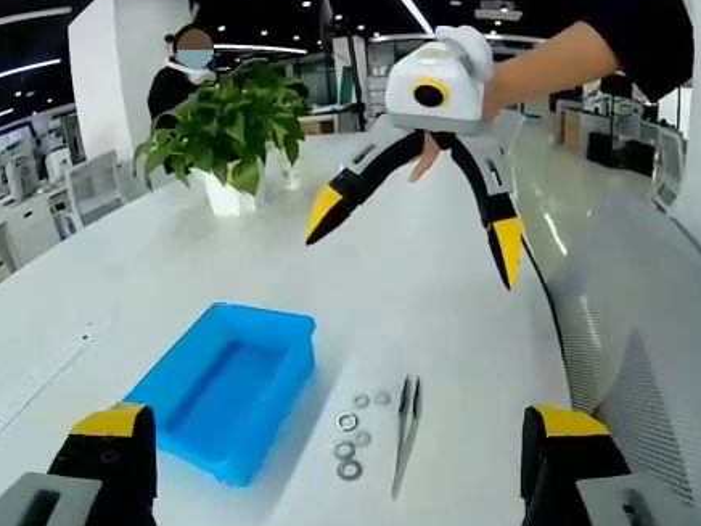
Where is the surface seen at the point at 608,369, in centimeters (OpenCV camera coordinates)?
(25.2, 10.3, 24.8)

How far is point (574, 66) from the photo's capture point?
10.20 inches

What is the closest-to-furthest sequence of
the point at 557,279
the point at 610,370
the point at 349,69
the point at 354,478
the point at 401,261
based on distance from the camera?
the point at 354,478, the point at 610,370, the point at 557,279, the point at 401,261, the point at 349,69

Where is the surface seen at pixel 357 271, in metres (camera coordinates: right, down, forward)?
(0.010, 0.011, 0.484)

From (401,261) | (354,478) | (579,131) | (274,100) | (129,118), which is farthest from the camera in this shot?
(579,131)

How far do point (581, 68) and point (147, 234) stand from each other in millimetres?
874

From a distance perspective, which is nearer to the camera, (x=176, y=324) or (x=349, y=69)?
(x=176, y=324)

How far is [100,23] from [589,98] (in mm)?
6723

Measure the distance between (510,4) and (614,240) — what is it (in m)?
5.70

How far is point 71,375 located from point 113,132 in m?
3.17

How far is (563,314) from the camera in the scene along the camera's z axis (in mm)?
350

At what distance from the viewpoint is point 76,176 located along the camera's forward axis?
68.64 inches

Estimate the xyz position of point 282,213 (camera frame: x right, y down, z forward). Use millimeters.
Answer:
(-148, -108, 720)

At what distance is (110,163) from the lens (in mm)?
1970

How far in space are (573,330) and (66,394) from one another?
594 millimetres

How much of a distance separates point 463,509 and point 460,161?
0.27 meters

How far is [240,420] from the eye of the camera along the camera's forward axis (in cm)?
26.5

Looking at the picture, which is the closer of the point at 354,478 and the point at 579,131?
the point at 354,478

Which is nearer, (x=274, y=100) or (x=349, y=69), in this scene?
(x=274, y=100)

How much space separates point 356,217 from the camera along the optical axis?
2.170ft

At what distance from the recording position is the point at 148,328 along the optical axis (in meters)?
0.39

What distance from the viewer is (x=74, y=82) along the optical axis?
7.594ft

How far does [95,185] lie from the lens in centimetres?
192.2
